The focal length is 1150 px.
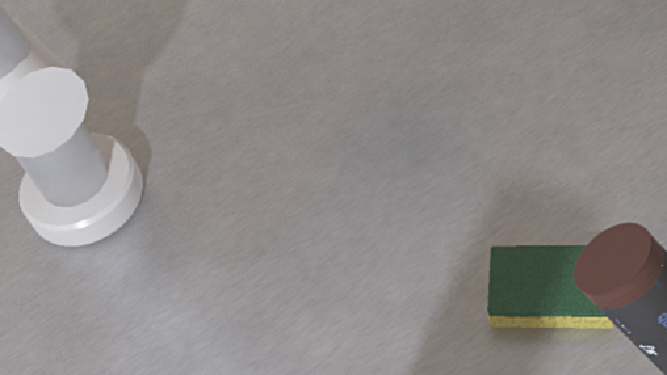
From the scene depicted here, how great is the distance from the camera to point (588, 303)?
958 millimetres

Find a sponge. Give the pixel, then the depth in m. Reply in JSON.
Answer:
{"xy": [538, 289], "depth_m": 0.976}

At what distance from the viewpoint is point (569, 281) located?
3.196 feet

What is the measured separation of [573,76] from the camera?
1.138 m

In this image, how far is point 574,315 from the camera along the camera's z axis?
95.7 centimetres

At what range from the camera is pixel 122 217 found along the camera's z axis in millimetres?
1133

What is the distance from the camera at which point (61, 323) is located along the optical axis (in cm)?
108.9

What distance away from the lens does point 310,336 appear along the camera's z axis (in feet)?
3.363

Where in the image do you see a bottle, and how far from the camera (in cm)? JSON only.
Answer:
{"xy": [665, 315], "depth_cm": 71.0}

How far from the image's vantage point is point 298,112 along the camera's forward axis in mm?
1184
